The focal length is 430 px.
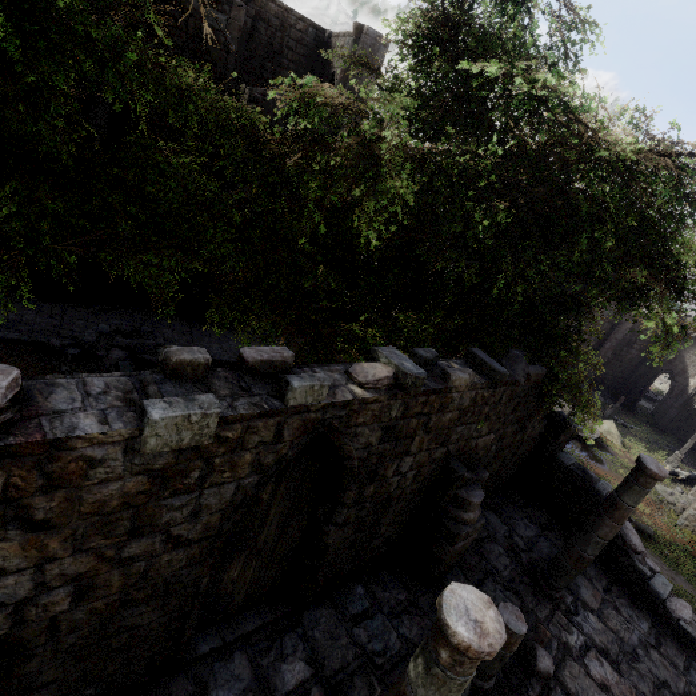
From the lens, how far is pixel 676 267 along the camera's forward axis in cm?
702

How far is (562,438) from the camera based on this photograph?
12.0 meters

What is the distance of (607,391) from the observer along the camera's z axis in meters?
36.2

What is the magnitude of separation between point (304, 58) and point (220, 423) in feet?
80.4

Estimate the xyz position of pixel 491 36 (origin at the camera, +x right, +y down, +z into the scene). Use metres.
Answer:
(2.36, -5.11, 6.72)

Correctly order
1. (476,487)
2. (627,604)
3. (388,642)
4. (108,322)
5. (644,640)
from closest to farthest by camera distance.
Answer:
1. (388,642)
2. (476,487)
3. (644,640)
4. (627,604)
5. (108,322)

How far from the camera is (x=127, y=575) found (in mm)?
4444

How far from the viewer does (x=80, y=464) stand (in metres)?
3.38

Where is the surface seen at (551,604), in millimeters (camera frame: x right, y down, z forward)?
(4689, 5882, 9665)

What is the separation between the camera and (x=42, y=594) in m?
3.92

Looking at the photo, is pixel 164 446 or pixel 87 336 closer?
pixel 164 446

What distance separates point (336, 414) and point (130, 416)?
2247 millimetres

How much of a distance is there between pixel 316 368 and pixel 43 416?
2808 millimetres

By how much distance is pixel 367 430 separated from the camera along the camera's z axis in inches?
226

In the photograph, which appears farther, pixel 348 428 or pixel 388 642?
pixel 388 642

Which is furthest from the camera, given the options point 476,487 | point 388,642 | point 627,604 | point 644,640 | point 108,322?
point 108,322

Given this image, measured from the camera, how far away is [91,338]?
14.1 m

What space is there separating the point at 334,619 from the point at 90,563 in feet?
16.3

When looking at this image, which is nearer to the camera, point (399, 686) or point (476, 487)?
point (399, 686)

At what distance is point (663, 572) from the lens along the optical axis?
1541 centimetres

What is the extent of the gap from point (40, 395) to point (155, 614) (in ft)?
10.5

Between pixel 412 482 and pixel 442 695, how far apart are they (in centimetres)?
393

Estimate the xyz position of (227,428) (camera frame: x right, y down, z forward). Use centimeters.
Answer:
(-112, 76, 413)
